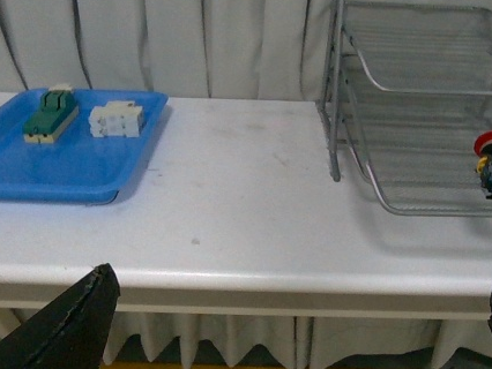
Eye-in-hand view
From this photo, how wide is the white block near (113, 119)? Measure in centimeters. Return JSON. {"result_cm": 7.9}
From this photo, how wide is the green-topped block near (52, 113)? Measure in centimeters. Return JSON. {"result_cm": 5.7}
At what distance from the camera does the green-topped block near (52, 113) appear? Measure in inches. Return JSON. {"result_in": 27.9}
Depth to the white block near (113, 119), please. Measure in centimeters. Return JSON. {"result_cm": 69.7}
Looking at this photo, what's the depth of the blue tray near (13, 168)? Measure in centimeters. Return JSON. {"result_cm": 62.6}
